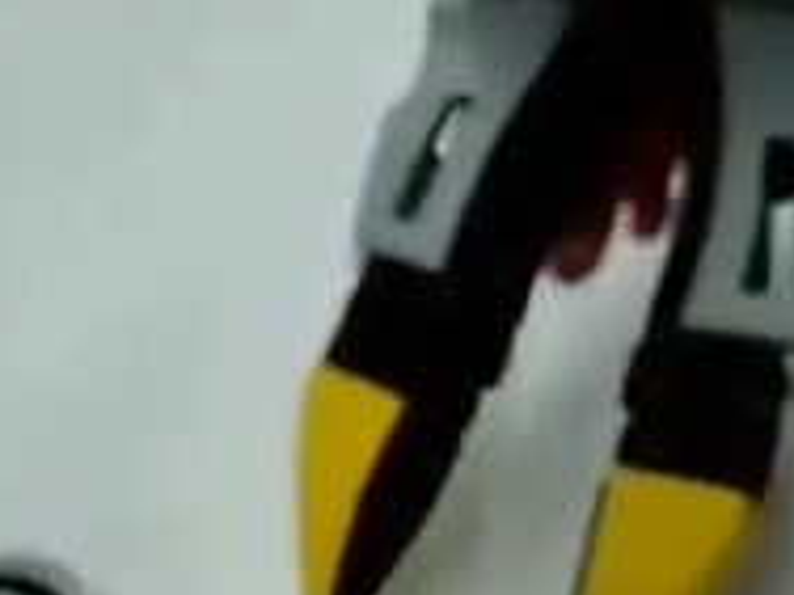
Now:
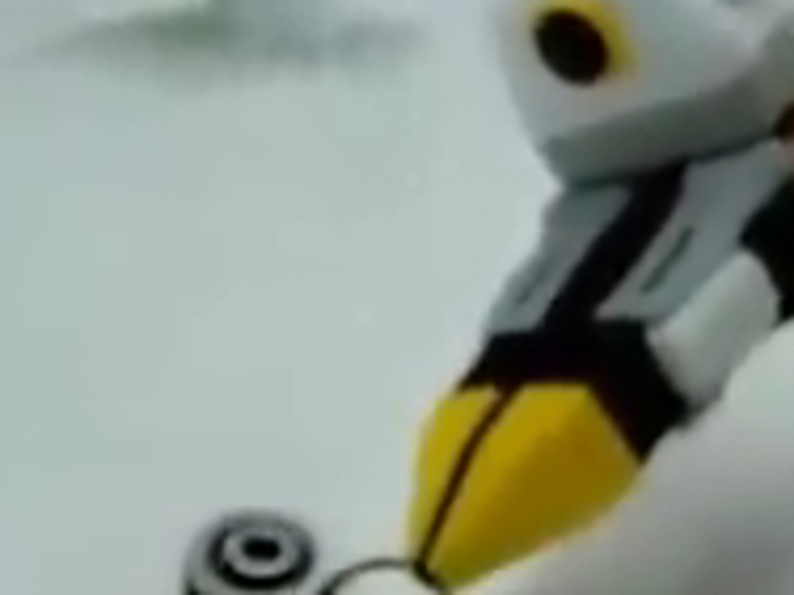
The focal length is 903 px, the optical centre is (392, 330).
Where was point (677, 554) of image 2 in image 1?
hidden
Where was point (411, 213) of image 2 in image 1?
[205, 54]
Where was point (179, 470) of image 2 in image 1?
out of view
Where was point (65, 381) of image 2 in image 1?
out of view
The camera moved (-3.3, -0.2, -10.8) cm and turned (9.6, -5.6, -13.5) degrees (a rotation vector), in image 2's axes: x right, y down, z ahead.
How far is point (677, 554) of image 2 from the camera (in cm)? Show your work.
Match in image 1: hidden, so can't triangulate
Depth ≈ 28.7 cm
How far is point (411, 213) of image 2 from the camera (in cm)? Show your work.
Match in image 1: (205, 54)
Lens distortion: too large to triangulate
Depth ≈ 51.6 cm
